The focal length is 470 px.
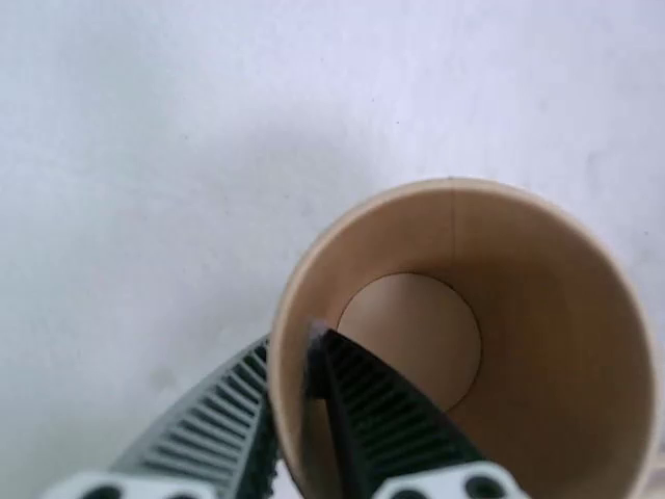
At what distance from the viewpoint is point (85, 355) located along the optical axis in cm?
17.4

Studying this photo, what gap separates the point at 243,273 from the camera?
171 millimetres

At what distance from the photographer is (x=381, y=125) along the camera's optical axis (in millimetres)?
169

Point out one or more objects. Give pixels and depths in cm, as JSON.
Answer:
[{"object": "paper cup", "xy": [468, 333], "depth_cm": 14.8}]

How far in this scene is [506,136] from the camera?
0.539 ft

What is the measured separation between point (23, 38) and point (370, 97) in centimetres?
14.2

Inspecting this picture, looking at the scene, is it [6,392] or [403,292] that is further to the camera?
[6,392]

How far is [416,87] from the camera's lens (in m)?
0.17

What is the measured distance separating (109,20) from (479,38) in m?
0.14

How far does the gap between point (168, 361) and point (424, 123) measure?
12.6cm

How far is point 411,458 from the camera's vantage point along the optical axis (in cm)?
8.3

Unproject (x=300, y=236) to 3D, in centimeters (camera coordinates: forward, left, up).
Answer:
(17.0, 1.2, 0.5)

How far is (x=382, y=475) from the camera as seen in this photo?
3.18 inches

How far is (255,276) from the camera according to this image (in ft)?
0.56

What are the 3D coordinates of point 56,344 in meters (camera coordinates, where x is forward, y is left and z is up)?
(0.176, 0.103, -0.036)

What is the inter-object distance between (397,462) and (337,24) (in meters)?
0.15

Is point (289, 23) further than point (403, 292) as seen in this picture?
Yes

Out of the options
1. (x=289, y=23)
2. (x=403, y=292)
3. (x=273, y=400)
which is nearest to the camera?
(x=273, y=400)
